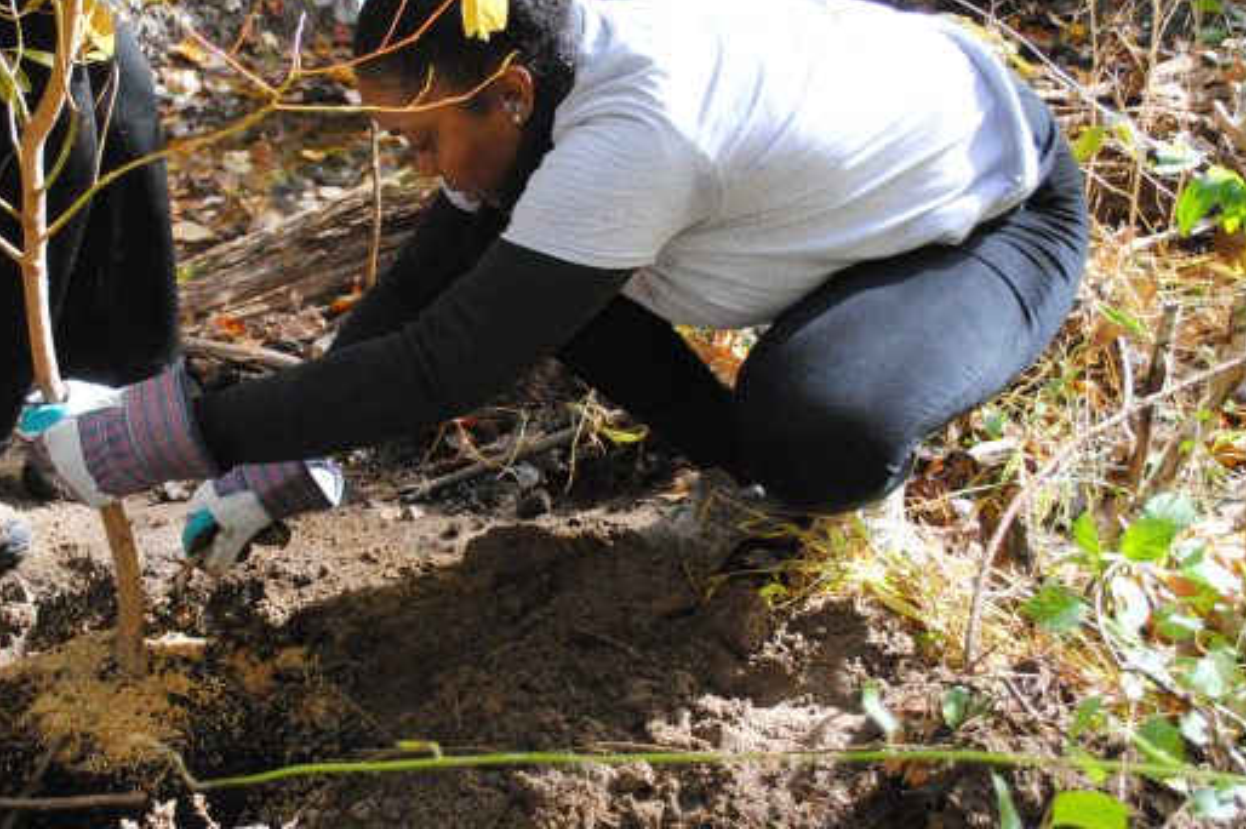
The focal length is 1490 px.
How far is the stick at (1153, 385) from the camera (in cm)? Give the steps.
Edges: (1176, 301), (1129, 491)
True span ≈ 32.6 cm
Span in pixels = √((1176 − 1129)² + (491 − 301)²) = 196 px
Distance from the camera = focal length × true span ÷ span in pixels = 1490 × 32.6 ÷ 196 = 247.8 cm
